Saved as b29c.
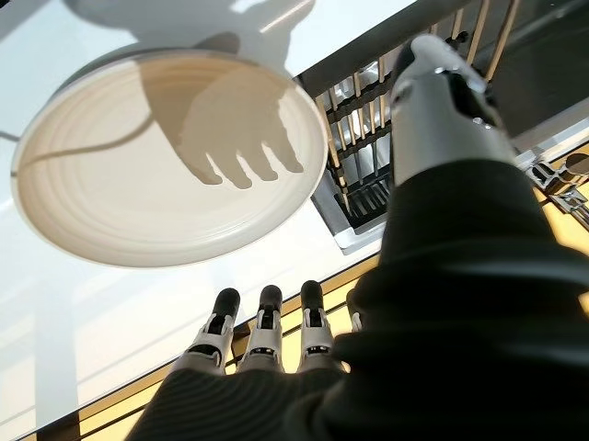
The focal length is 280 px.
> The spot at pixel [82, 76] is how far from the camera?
15.1 centimeters.
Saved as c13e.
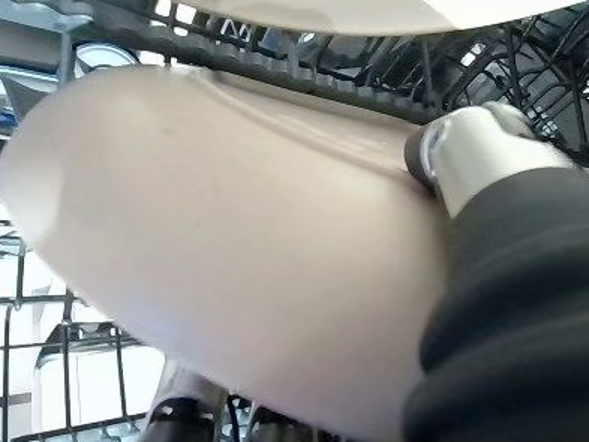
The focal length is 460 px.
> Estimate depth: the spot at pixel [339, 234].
8.6 centimeters.
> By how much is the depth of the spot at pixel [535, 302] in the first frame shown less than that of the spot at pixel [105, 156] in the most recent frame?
5.6 centimeters.
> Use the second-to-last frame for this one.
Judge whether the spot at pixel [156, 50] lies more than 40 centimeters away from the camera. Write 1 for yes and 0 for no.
0
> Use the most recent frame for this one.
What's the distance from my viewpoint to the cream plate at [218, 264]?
8.9 centimeters.
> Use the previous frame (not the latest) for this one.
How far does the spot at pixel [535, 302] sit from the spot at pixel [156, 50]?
18.8 centimeters.
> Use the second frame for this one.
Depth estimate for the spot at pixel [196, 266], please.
9.0 centimeters.
